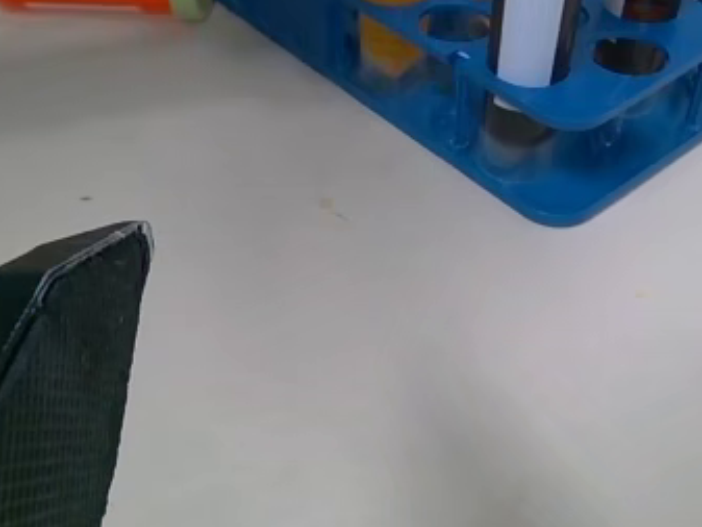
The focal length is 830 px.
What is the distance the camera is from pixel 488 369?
236mm

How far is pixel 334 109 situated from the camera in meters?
0.334

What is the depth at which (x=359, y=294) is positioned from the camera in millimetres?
260

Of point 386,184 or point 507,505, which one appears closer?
point 507,505

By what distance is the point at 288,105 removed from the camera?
1.104 feet

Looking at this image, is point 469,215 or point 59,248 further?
point 469,215

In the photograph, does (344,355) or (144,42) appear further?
(144,42)

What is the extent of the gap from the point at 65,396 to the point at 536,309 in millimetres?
198

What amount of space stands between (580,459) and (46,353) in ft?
0.556

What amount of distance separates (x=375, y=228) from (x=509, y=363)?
0.071 m

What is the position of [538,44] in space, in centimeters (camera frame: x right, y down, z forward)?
(6.0, -7.0, 25.8)

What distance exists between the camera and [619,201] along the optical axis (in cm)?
29.1

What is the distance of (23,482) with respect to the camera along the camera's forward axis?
0.222ft

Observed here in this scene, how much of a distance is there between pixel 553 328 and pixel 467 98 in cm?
8.9

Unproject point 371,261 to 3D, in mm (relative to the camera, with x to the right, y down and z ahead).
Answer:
(7, -1, 271)

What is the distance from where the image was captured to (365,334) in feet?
0.813

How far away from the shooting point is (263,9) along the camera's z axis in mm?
361

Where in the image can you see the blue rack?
(578, 144)
